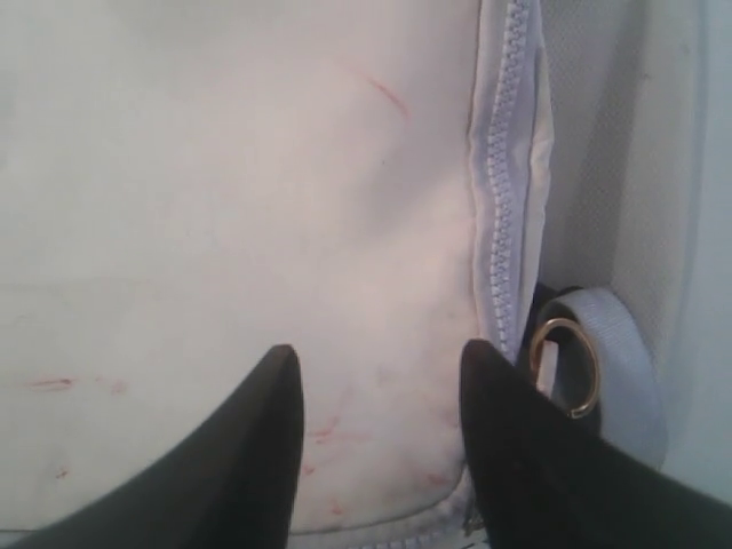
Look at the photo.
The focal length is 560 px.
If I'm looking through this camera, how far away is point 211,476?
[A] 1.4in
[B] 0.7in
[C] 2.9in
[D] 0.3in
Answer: C
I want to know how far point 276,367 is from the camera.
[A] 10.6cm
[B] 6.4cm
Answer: A
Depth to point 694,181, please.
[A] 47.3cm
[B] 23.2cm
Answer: B
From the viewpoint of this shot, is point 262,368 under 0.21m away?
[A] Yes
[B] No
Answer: A
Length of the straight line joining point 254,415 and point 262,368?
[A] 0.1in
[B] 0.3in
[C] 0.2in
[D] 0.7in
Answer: D
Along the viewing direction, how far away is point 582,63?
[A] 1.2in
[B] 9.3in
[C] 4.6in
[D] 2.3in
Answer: B
